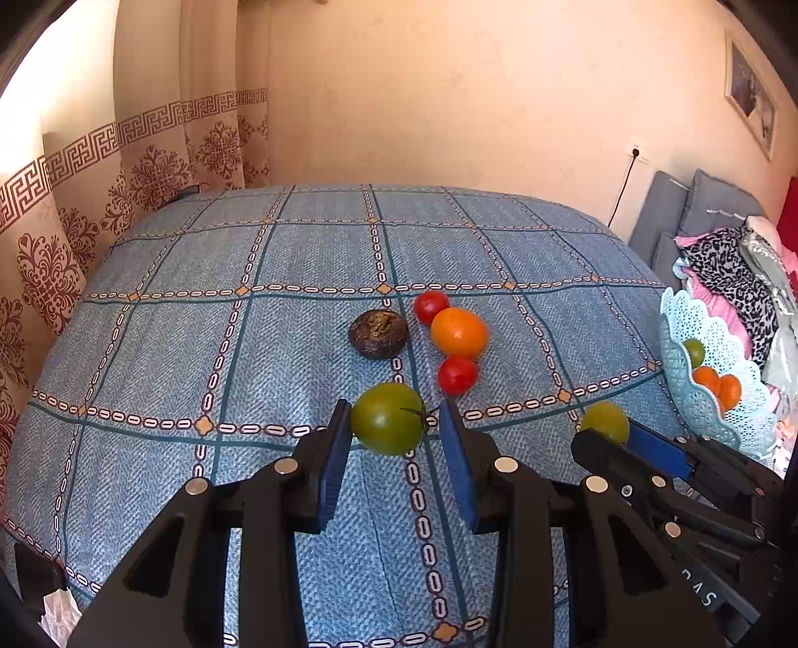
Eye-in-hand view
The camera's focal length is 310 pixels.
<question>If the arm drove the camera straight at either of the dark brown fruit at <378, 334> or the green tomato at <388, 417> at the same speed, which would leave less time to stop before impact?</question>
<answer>the green tomato</answer>
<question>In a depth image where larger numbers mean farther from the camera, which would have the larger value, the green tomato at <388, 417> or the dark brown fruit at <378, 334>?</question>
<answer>the dark brown fruit</answer>
